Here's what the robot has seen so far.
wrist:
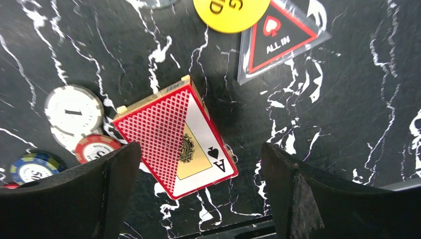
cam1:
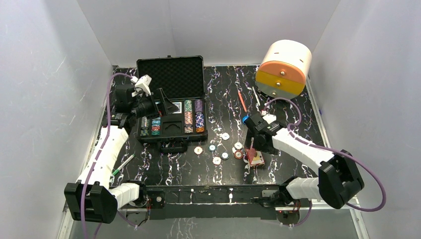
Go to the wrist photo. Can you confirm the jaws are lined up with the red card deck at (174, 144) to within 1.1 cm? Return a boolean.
false
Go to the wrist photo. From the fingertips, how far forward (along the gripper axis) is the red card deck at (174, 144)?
about 1.2 cm
